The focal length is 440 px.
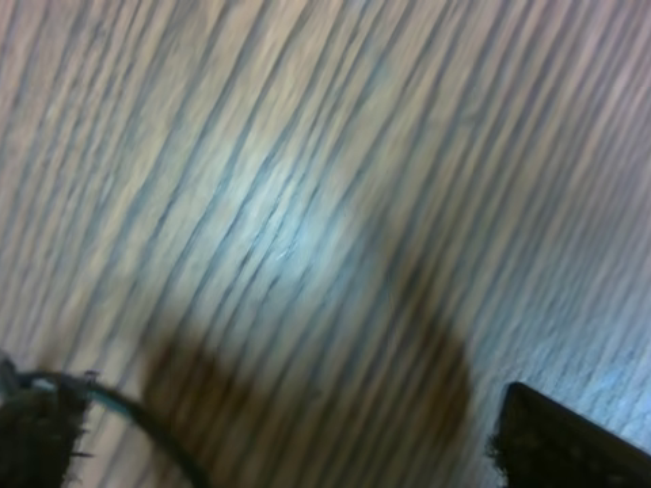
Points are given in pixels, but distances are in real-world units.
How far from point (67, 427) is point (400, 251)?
3.27 inches

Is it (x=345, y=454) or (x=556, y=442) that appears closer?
(x=556, y=442)

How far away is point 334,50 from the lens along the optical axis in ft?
0.38

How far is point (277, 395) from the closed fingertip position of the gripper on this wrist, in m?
0.02

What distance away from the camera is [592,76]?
10.9cm

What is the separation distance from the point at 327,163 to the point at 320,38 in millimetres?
33

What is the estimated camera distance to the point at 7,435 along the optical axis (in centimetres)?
6.6

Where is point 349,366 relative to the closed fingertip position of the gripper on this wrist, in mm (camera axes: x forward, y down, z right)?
(20, -3, 13)

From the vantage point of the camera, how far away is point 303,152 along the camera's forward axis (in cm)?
11.5

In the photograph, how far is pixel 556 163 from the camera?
0.11 metres

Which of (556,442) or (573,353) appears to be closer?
(556,442)

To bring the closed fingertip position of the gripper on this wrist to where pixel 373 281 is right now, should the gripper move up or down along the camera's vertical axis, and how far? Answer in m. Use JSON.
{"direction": "up", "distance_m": 0.025}

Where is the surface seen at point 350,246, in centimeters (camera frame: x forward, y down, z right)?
(11.4, 0.1, 0.6)

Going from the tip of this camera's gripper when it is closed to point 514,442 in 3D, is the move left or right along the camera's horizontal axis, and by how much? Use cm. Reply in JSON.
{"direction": "right", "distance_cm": 4.5}

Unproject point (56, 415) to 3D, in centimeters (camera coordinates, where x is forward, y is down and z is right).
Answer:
(7.8, 3.2, -5.0)

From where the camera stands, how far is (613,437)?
7.2 cm

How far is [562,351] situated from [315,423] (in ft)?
0.21

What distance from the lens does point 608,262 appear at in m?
0.11

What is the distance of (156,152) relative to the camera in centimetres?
11.9

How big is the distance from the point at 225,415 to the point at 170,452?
0.02 m

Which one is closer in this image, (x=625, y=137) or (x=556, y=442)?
(x=556, y=442)

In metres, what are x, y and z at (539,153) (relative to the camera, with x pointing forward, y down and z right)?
(0.110, -0.022, 0.052)

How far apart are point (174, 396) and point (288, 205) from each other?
0.06 metres

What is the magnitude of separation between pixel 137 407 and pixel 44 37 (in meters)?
0.11

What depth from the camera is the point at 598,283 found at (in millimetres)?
109
